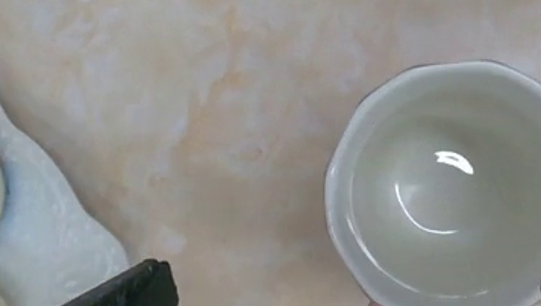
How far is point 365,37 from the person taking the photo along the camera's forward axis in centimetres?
32.0

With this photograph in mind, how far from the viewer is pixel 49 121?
35.3 cm

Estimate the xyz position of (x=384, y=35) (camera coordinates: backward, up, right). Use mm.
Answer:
(-318, 57, 56)

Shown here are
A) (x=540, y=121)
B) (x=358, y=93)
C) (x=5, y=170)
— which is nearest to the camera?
(x=540, y=121)

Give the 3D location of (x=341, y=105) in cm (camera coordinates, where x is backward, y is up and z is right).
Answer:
(-32.2, 2.3, 3.6)

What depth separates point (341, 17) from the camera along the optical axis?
323 millimetres

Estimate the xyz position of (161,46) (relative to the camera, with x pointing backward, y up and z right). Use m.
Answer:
(-0.342, 0.053, -0.053)

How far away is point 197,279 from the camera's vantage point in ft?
1.088

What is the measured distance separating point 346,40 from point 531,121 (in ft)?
0.431

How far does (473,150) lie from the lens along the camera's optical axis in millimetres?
305

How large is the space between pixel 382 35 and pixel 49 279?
7.99 inches

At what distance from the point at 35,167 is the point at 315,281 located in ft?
0.477

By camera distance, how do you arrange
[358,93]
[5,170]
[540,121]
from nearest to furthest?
1. [540,121]
2. [358,93]
3. [5,170]

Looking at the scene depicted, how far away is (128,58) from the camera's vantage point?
13.61 inches

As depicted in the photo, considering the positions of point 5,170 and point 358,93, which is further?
point 5,170

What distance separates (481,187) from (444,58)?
65 mm

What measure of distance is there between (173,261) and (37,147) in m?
0.084

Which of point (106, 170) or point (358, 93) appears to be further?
point (106, 170)

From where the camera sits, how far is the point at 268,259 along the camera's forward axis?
1.064 ft

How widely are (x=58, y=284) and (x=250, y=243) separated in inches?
3.77

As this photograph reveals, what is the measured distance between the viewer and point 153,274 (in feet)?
0.455

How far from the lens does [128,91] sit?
34.5cm
